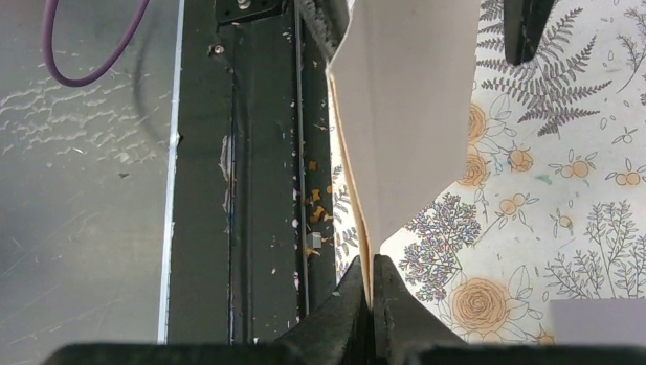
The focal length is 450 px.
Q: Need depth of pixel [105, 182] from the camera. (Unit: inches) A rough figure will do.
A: About 19 inches
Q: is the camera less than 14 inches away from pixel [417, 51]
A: Yep
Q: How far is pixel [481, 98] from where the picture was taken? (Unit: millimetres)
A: About 368 millimetres
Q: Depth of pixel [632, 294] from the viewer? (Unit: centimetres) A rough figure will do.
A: About 28 centimetres
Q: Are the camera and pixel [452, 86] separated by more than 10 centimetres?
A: Yep
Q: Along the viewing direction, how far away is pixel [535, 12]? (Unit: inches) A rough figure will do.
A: About 4 inches
